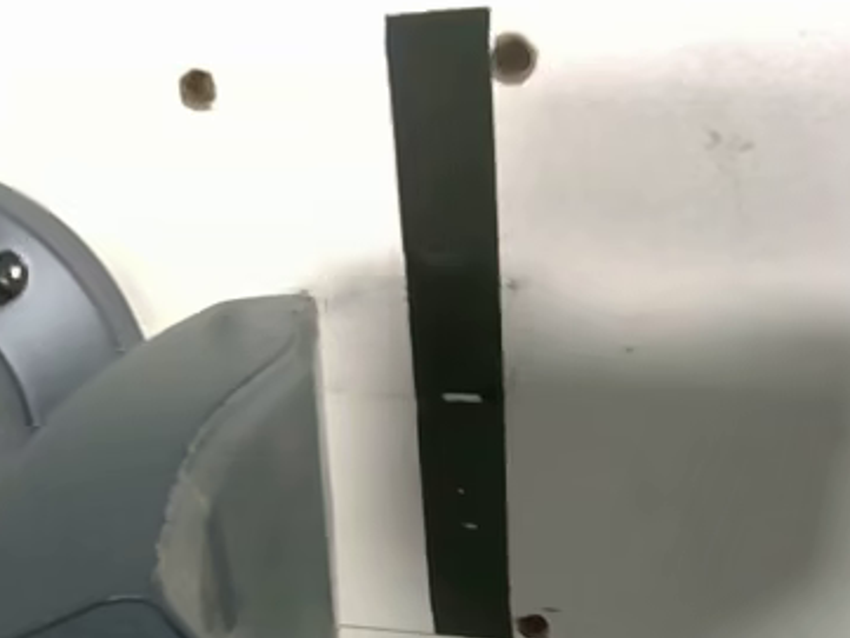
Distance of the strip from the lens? 7.8 in.
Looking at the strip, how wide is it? 0.8 in.
